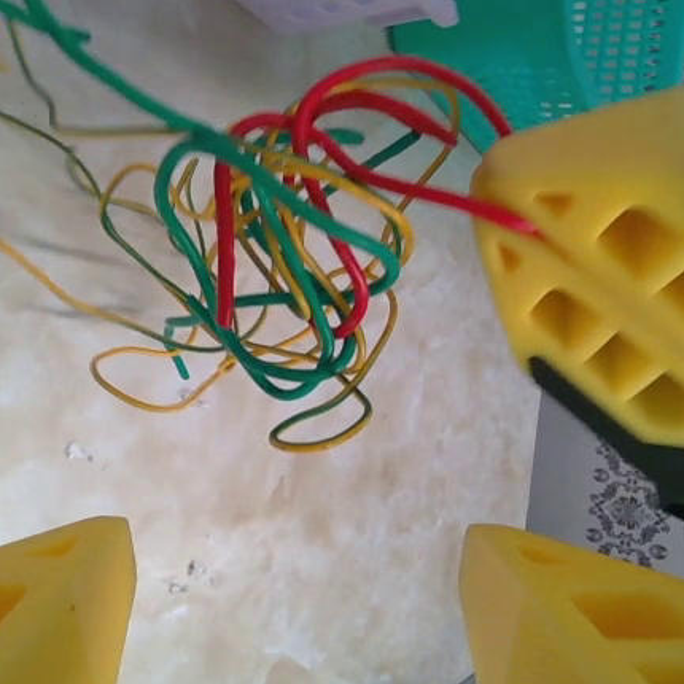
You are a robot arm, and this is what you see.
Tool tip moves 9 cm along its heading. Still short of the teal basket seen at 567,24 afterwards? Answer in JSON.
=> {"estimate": true}
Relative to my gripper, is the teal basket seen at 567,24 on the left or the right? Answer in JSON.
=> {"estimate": "right"}
